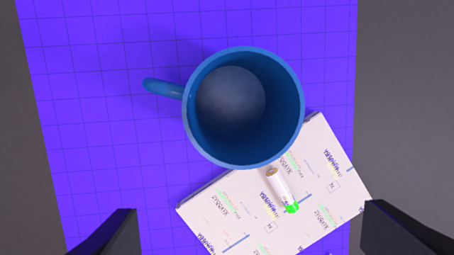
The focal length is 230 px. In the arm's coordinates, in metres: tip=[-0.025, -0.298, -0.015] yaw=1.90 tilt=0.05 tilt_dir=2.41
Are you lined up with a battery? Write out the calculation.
Battery: at (282, 190)
Where the gripper would land: (233, 165)
Offset right in the picture ≈ 0.057 m
Offset up in the picture ≈ -0.055 m
Picture right, in the arm's axes = (cos(yaw), sin(yaw)) = (cos(1.90), sin(1.90)) = (-0.323, 0.946)
Picture up, in the arm's axes = (-sin(yaw), cos(yaw)) = (-0.946, -0.323)
Move = offset right × picture right + offset up × picture up = 0.057 × (-0.323, 0.946) + (-0.055) × (-0.946, -0.323) = (0.034, 0.072) m
Target = tip + move = (-0.025, -0.298) + (0.034, 0.072) = (0.009, -0.226) m
Distance to move = √(0.034² + 0.072²) = 0.080 m
Lined up (within 0.02 m)? 0.080 ≥ 0.02, so no
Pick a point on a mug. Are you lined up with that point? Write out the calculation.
Mug: at (239, 107)
Where the gripper would land: (233, 165)
Offset right in the picture ≈ 0.017 m
Offset up in the picture ≈ 0.030 m
Picture right, in the arm's axes = (cos(yaw), sin(yaw)) = (cos(1.90), sin(1.90)) = (-0.323, 0.946)
Picture up, in the arm's axes = (-sin(yaw), cos(yaw)) = (-0.946, -0.323)
Move = offset right × picture right + offset up × picture up = 0.017 × (-0.323, 0.946) + 0.030 × (-0.946, -0.323) = (-0.034, 0.006) m
Target = tip + move = (-0.025, -0.298) + (-0.034, 0.006) = (-0.059, -0.292) m
Distance to move = √((-0.034)² + 0.006²) = 0.035 m
Lined up (within 0.02 m)? 0.035 ≥ 0.02, so no
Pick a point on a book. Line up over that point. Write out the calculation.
Book: at (259, 212)
Where the gripper would land: (233, 165)
Offset right in the picture ≈ 0.036 m
Offset up in the picture ≈ -0.085 m
Picture right, in the arm's axes = (cos(yaw), sin(yaw)) = (cos(1.90), sin(1.90)) = (-0.323, 0.946)
Picture up, in the arm's axes = (-sin(yaw), cos(yaw)) = (-0.946, -0.323)
Move = offset right × picture right + offset up × picture up = 0.036 × (-0.323, 0.946) + (-0.085) × (-0.946, -0.323) = (0.069, 0.062) m
Target = tip + move = (-0.025, -0.298) + (0.069, 0.062) = (0.044, -0.236) m
Distance to move = √(0.069² + 0.062²) = 0.093 m
Lined up before moving (within 0.02 m)? 0.093 ≥ 0.02, so no
